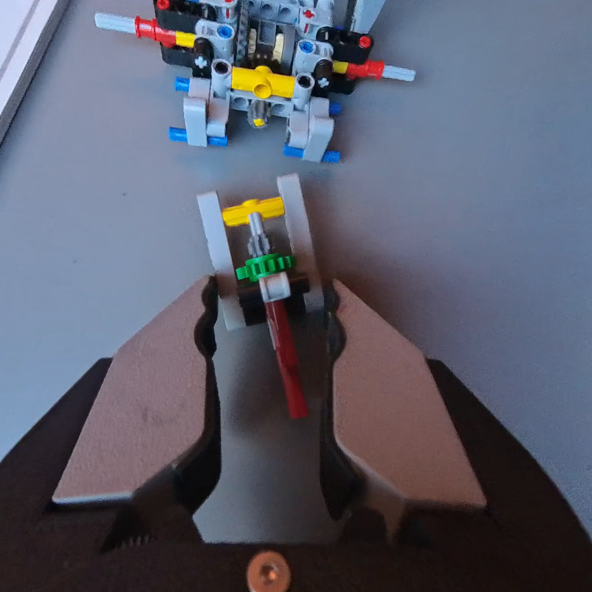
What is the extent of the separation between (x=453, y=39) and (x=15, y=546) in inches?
9.85

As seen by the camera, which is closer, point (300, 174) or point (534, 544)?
point (534, 544)

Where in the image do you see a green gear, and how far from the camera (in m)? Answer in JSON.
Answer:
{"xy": [265, 264], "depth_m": 0.132}

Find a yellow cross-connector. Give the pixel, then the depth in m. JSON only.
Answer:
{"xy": [251, 209], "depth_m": 0.146}

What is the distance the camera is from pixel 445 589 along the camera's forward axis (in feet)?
0.157

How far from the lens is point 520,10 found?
20.8 centimetres

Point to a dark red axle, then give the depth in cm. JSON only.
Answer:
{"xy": [285, 353], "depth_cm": 13.8}

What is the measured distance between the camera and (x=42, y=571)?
0.161ft

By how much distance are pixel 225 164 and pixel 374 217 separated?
0.070 meters

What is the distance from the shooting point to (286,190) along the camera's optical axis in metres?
0.151

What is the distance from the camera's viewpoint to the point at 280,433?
0.146 metres

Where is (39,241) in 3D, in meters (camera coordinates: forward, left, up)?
(0.145, 0.104, 0.022)

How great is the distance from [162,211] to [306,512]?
0.136 metres

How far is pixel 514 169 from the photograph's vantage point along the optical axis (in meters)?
0.189

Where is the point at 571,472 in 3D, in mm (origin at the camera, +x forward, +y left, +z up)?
(163, -116, -75)

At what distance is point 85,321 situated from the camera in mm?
142

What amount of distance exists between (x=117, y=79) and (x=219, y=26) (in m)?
0.052

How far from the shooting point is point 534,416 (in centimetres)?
16.5
